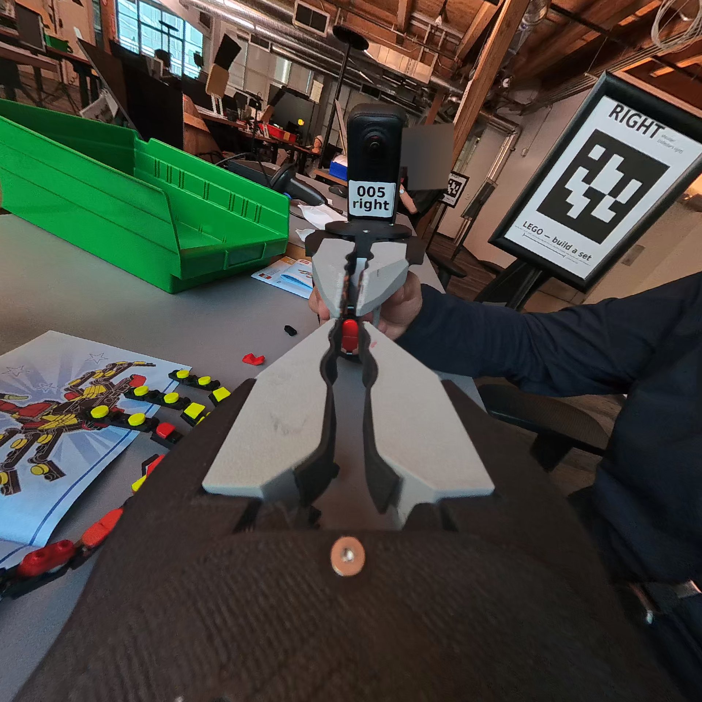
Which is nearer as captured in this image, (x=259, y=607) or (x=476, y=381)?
(x=259, y=607)

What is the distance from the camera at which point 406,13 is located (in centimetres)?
443.0

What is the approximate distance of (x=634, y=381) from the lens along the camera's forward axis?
33.5cm

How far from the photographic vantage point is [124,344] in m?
0.234

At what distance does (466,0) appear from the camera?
4.002 meters

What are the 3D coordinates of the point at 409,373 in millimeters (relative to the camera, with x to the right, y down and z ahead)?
(19, 8, 97)

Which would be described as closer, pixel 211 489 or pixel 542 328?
pixel 211 489

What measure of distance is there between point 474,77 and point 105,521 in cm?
417.0

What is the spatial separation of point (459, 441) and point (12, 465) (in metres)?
0.200

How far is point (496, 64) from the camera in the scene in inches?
110.63

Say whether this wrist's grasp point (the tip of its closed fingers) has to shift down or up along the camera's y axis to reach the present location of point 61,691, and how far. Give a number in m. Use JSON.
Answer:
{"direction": "down", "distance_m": 0.061}

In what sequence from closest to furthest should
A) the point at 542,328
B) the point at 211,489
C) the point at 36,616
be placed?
the point at 211,489
the point at 36,616
the point at 542,328

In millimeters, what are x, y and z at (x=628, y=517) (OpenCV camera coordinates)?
(261, 156, 277)

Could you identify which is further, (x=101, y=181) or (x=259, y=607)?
(x=101, y=181)

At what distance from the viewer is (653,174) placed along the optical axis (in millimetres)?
546

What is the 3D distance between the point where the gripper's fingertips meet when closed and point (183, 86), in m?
4.153

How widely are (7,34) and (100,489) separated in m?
5.264

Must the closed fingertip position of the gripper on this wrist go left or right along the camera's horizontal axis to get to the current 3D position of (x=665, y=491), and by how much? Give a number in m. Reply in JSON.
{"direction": "right", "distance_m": 0.276}

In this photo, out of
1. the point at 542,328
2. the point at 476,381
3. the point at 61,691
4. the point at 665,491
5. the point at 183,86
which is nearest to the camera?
the point at 61,691

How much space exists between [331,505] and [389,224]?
0.742 feet

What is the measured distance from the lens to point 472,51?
15.404ft

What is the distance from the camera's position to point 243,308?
33.6cm

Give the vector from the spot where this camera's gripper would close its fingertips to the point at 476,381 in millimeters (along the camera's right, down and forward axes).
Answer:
(217, 68, 354)

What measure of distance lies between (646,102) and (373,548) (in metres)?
0.824

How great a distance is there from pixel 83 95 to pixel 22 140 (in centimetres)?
504.5

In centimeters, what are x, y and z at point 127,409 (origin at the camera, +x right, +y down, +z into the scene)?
(-14.4, 3.8, 19.0)

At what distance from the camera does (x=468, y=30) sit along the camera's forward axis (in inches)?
178.64
